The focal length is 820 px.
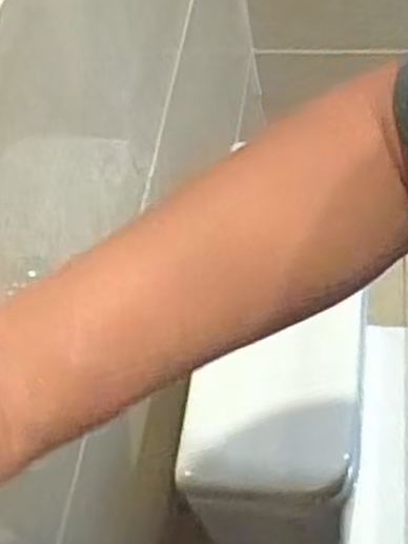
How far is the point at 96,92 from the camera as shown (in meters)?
0.865

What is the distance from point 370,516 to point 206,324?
2.342 feet

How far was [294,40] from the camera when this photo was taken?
1210 mm

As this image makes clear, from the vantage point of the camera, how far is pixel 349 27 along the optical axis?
1170mm

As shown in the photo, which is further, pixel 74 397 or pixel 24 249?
pixel 24 249

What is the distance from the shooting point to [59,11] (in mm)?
763

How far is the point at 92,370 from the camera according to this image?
1.067ft

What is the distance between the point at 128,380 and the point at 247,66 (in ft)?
3.222

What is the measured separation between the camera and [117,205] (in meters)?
0.952

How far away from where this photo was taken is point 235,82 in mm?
1268

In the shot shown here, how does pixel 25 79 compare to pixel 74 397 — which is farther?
pixel 25 79

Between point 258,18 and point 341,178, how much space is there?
90.5 centimetres

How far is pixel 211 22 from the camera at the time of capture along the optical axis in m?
1.187

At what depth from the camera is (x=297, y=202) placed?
1.149 feet

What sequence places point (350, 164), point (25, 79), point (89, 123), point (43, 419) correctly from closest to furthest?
point (43, 419)
point (350, 164)
point (25, 79)
point (89, 123)

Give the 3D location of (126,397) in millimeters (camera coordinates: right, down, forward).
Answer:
(-30, 49, 337)

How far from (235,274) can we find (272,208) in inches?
1.26

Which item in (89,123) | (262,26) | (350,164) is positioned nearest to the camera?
(350,164)

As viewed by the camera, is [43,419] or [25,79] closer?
[43,419]

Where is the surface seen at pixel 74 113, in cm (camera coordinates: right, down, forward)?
(-13.5, -16.7, 86.7)

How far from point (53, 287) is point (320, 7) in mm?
928

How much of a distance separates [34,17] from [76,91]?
0.357ft

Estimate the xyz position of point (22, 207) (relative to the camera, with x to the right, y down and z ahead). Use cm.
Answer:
(-19.0, -6.9, 89.2)
